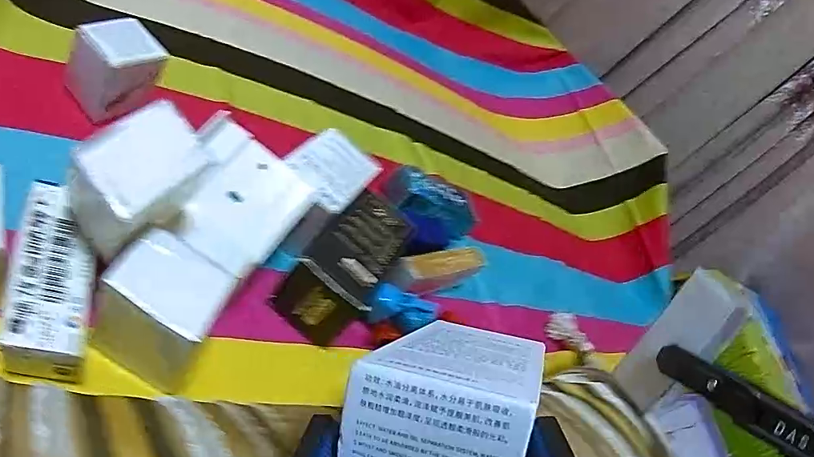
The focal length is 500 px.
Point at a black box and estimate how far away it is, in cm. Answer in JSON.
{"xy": [348, 258], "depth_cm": 22.8}
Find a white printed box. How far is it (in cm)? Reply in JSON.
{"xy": [41, 338], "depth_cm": 12.4}
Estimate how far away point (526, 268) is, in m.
0.441
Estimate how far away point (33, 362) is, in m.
0.124
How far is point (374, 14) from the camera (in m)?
0.577
